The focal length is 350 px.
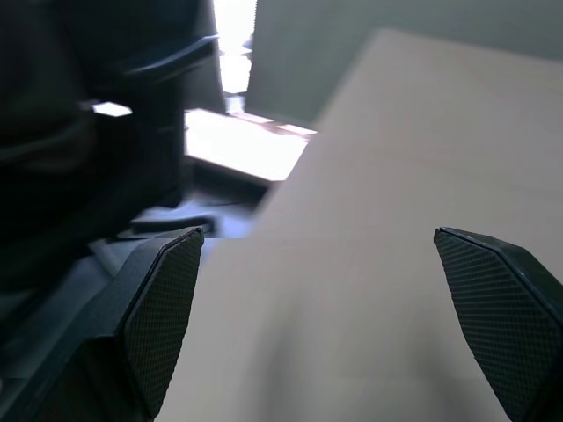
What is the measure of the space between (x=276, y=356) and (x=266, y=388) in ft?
0.050

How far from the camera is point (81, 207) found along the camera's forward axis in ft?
2.569

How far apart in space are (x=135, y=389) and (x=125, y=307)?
0.016 meters

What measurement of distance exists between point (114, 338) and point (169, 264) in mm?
22

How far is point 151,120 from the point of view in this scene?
2.623 ft

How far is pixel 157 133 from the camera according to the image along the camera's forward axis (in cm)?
81.6

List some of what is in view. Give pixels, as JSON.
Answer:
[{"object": "dark chair", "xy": [78, 133]}]

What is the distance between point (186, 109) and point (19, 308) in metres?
0.624

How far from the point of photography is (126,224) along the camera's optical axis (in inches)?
32.05

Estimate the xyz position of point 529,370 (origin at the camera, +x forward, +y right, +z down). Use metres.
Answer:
(0.066, 0.048, 0.031)

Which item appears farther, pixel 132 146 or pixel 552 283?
pixel 132 146

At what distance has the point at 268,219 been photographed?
0.787 feet

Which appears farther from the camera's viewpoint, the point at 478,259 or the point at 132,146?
the point at 132,146

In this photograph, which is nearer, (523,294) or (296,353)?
(523,294)

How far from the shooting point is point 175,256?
0.264 feet

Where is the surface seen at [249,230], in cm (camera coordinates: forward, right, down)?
(22.9, -2.1, 1.2)

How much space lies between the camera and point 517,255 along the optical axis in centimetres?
7.3

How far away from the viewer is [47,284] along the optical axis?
75.6cm
